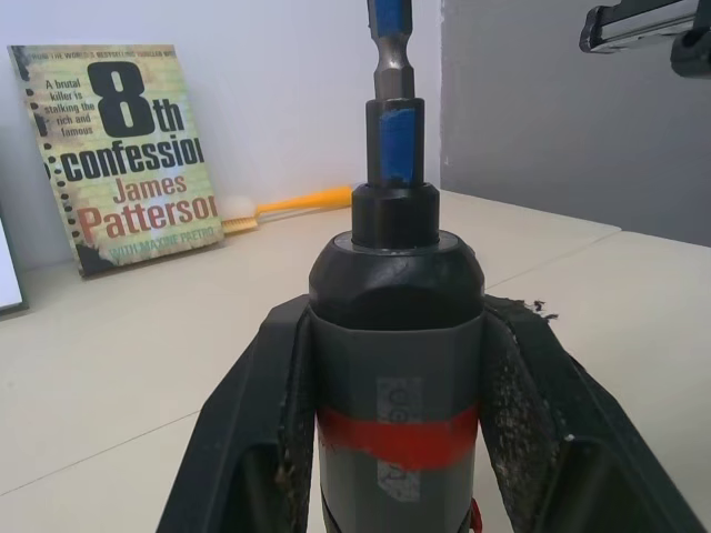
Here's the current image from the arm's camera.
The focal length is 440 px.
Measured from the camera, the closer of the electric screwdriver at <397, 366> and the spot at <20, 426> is the electric screwdriver at <397, 366>.
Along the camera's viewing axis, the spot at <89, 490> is 20.8cm out.
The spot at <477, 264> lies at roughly 8.1cm from the camera.
